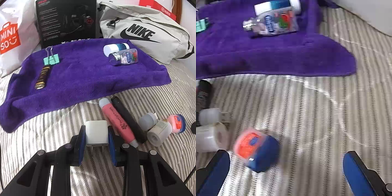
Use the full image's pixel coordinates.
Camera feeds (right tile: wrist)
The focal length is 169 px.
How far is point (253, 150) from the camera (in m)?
0.142
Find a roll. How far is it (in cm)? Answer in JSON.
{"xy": [209, 137], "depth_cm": 14.9}
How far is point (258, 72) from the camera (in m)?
0.210
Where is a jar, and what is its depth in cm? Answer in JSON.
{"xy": [257, 150], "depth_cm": 14.2}
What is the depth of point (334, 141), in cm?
15.4
